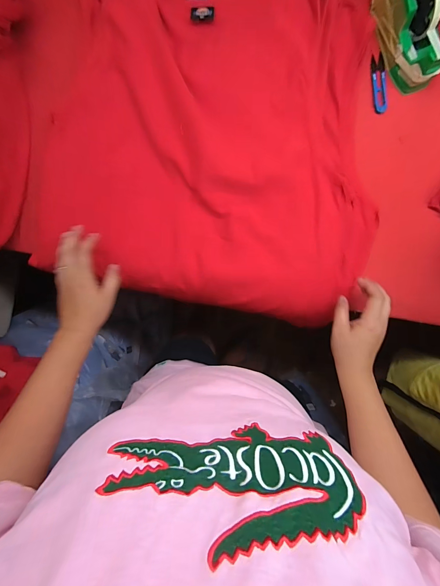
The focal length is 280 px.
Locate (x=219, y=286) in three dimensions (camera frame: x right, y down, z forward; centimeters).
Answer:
(-0.1, -1.2, 51.7)

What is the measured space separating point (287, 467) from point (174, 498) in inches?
3.64

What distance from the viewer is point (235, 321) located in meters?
1.381

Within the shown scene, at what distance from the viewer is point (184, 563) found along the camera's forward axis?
0.546 ft

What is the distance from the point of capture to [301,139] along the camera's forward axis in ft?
1.552

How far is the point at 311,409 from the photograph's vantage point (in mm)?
1261

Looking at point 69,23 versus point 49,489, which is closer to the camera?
point 49,489

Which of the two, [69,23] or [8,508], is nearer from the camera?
[8,508]

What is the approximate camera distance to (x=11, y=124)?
0.514m

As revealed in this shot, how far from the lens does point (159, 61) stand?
46.0cm

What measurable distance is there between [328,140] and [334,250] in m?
0.195

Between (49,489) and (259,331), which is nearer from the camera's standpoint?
(49,489)

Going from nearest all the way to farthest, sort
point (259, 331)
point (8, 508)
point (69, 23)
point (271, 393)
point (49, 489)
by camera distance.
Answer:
point (49, 489) → point (8, 508) → point (271, 393) → point (69, 23) → point (259, 331)

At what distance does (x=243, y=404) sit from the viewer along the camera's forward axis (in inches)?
12.39

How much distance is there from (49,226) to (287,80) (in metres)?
0.498

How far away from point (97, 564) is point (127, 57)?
0.640 m

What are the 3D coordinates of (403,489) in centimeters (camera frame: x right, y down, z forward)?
(24.4, 26.1, 37.5)

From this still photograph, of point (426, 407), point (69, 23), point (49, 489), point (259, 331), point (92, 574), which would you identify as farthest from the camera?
point (259, 331)

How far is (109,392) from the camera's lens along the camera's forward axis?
2.741ft

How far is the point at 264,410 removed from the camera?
30.4 centimetres

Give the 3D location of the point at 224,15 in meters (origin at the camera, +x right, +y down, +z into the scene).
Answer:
(0.007, -0.473, 0.461)

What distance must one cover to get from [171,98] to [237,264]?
1.001 ft

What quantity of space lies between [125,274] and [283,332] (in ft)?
3.261
